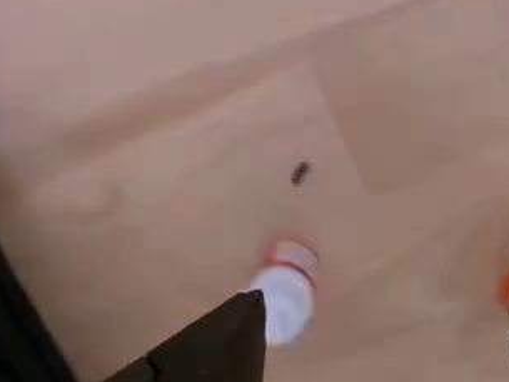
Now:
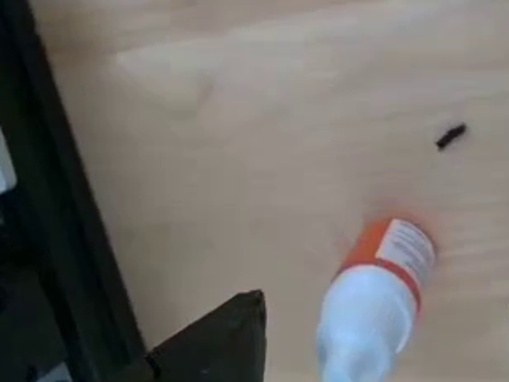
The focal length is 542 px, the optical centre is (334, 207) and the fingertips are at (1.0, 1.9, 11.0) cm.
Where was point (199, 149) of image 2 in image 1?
[118, 240]
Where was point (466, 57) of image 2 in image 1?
[292, 120]
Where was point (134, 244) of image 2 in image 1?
[84, 333]
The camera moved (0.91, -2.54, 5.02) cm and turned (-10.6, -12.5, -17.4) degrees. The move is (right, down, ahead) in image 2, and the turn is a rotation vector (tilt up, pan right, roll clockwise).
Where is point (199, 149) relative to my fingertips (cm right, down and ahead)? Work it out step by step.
Match in image 1: (118, 240)
Lens distortion: small
With the camera's turn undone = (118, 240) rotated by (10.6, 12.5, 17.4) degrees = (257, 95)
Shift in x = 257 - 199 = 58 px
Pixels from centre = 257 - 334 = -77 px
Depth = (focal length · move right - pixels from centre · move ahead) / shift = (542 · 0.91 - (-77) · 5.02) / 58 = (493.22 - (-386.54)) / 58 = 879.76 / 58 = 15.2 cm
Right of the camera = (x - centre x) · depth / focal length = (199 - 334) · 15.2 / 542 = -3.8 cm
Down from the camera = (y - centre y) · depth / focal length = (149 - 207) · 15.2 / 542 = -1.6 cm
Offset = (right, down, depth) - fingertips = (-3.8, -1.6, 15.2) - (1.0, 1.9, 11.0) = (-4.8, -3.5, 4.2) cm
Is that point where the fingertips would close? no
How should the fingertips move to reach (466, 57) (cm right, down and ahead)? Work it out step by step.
Match in image 1: (292, 120)
Lens distortion: small
With the camera's turn undone = (292, 120) rotated by (10.6, 12.5, 17.4) degrees = (456, 21)
Shift in y = 21 - 57 = -36 px
Pixels from centre = 21 - 207 = -186 px
Depth = (focal length · move down - pixels from centre · move ahead) / shift = (542 · (-2.54) - (-186) · 5.02) / (-36) = (-1376.68 - (-933.72)) / (-36) = -442.96 / (-36) = 12.3 cm
Right of the camera = (x - centre x) · depth / focal length = (466 - 334) · 12.3 / 542 = 3.0 cm
Down from the camera = (y - centre y) · depth / focal length = (57 - 207) · 12.3 / 542 = -3.4 cm
Offset = (right, down, depth) - fingertips = (3.0, -3.4, 12.3) - (1.0, 1.9, 11.0) = (2.0, -5.3, 1.3) cm
Is that point where the fingertips would close? no
